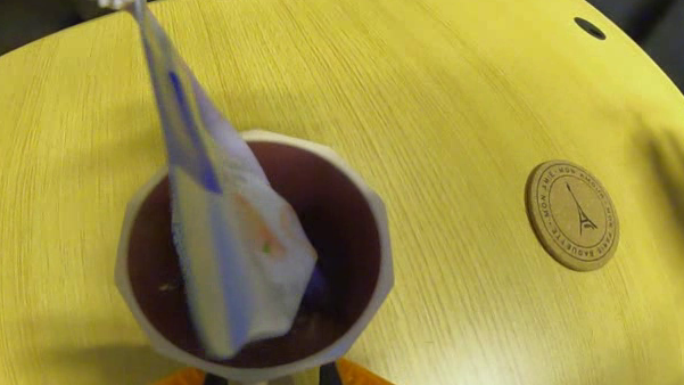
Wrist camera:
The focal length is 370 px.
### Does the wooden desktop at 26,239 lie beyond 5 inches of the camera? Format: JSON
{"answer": true}

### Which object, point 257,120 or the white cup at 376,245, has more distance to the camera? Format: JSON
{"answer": "point 257,120"}

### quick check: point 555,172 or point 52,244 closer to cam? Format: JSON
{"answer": "point 52,244"}

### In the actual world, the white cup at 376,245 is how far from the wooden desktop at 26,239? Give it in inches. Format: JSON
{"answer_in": 8.7}

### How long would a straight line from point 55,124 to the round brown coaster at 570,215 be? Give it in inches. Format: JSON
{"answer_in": 15.7}

